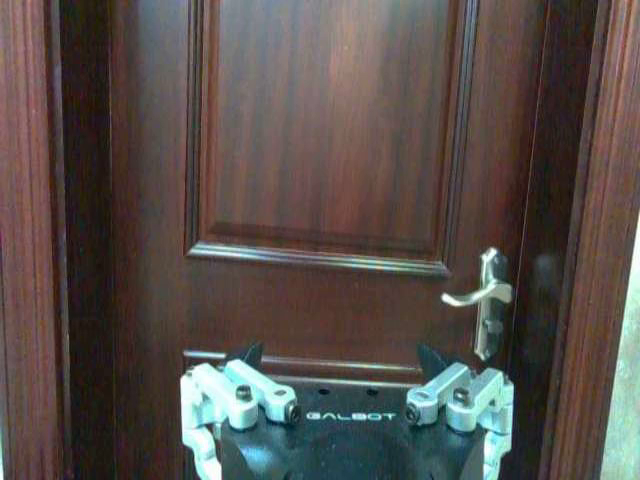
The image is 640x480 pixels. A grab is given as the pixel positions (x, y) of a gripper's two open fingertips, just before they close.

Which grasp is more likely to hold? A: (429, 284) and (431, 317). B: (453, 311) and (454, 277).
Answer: B

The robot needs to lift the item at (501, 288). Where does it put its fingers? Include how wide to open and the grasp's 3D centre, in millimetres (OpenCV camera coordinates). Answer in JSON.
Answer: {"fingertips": [[469, 314], [476, 263]], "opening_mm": 64, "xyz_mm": [242, 56, 522]}

